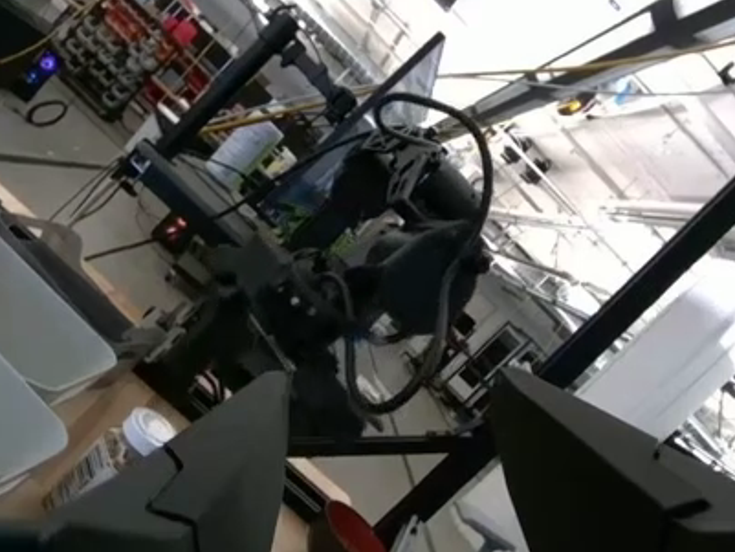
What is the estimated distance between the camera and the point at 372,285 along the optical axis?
41.7 cm

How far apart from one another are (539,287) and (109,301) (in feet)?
14.612

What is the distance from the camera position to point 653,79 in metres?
3.738

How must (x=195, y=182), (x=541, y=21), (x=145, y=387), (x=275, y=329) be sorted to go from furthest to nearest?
1. (x=541, y=21)
2. (x=195, y=182)
3. (x=145, y=387)
4. (x=275, y=329)

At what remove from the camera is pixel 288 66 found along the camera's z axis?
51.39 inches

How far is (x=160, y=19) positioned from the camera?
4352 millimetres

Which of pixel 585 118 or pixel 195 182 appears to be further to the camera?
pixel 585 118

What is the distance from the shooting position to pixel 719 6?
69.57 inches

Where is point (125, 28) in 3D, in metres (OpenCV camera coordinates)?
(-1.807, -1.843, 4.364)

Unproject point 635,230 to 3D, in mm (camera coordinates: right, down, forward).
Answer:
(2057, -351, 4673)

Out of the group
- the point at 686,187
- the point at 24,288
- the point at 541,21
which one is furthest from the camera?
the point at 686,187

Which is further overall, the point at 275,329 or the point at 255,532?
the point at 275,329

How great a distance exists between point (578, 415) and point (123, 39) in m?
5.002

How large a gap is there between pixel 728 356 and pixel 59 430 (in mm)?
4442

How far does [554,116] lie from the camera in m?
4.839

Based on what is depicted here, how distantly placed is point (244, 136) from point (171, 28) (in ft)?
11.301

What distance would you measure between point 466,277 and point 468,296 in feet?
0.039

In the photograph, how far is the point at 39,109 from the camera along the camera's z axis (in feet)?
13.698

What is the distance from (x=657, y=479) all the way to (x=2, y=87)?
493.6 cm

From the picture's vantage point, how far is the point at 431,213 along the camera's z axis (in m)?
0.458

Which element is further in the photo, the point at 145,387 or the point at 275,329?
the point at 145,387

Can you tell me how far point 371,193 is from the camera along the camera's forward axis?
690 mm

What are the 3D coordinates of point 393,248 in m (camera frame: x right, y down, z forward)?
(0.017, -0.019, 0.411)
